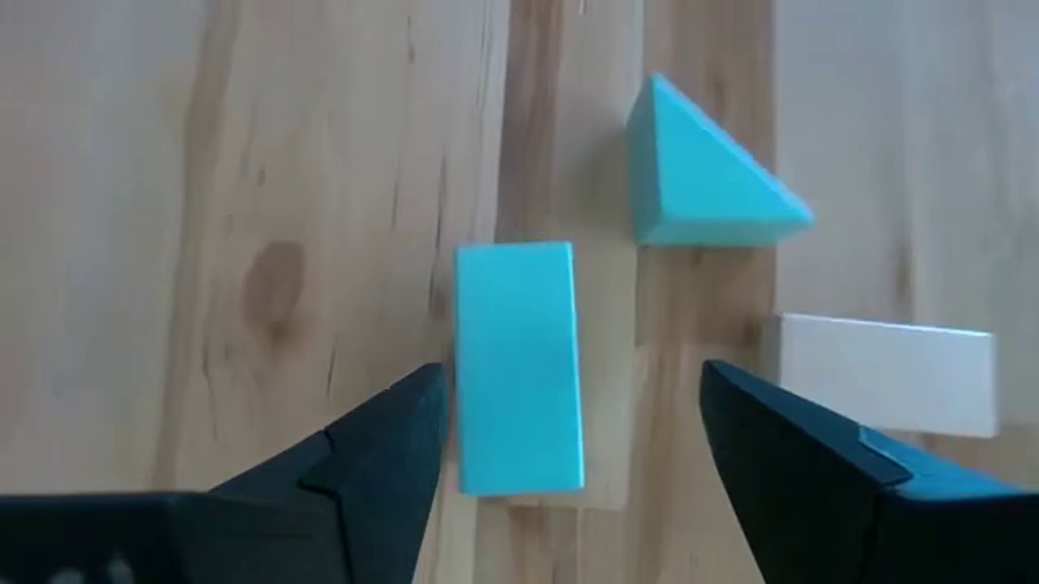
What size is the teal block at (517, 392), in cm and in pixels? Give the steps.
Physical span ≈ 5.9 cm
Endpoints: (510, 245), (522, 491)
Apparent span = √((522 − 510)² + (491 − 245)²) = 246 px
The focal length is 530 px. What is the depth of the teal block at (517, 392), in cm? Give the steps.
Distance from the camera = focal length × physical span ÷ apparent span = 530 × 5.9 ÷ 246 = 12.7 cm
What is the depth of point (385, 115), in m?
0.166
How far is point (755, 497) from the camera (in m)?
0.084
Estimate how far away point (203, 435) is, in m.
0.153
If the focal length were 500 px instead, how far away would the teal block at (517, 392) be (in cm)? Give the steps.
Distance from the camera = focal length × physical span ÷ apparent span = 500 × 5.9 ÷ 246 = 12.0 cm
